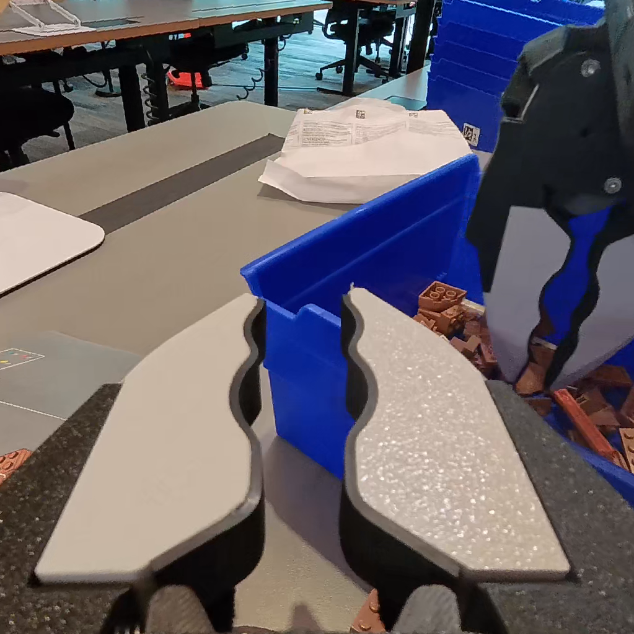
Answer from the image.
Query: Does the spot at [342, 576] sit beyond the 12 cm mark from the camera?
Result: Yes
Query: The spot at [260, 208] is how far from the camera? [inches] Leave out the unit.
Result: 19
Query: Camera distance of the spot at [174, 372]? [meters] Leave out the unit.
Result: 0.10
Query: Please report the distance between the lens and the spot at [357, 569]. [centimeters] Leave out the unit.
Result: 8
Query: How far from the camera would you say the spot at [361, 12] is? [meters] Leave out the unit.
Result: 4.39
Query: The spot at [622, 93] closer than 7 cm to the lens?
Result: No
